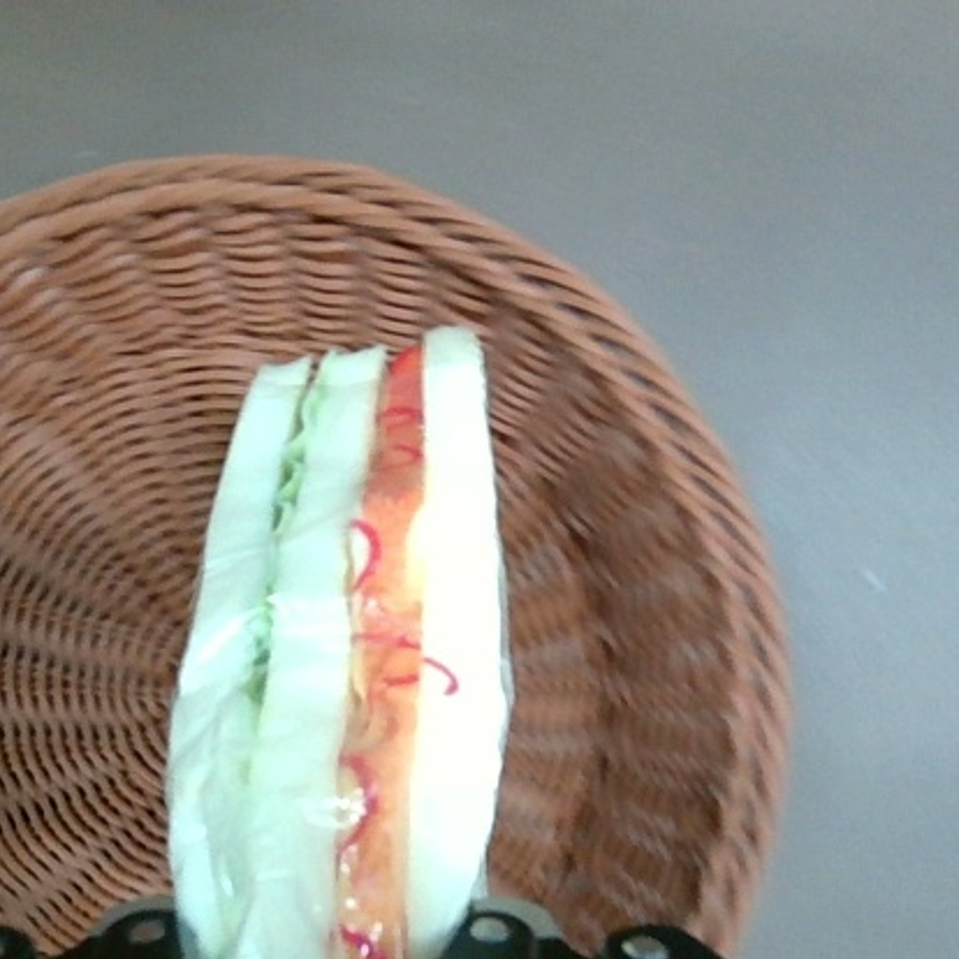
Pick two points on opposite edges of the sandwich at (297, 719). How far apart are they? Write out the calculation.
Physical size ≈ 4.9 cm
Endpoints: (172, 719), (508, 719)
Apparent size = 508 - 172 = 336 px
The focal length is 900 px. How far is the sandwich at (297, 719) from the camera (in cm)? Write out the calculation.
Depth = focal length * physical size / apparent size = 900 * 4.9 / 336 = 13.1 cm
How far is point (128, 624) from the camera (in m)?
0.273
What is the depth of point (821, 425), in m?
0.288
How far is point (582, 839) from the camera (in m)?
0.273
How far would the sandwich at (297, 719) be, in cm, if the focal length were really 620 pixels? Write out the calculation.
Depth = focal length * physical size / apparent size = 620 * 4.9 / 336 = 9.0 cm
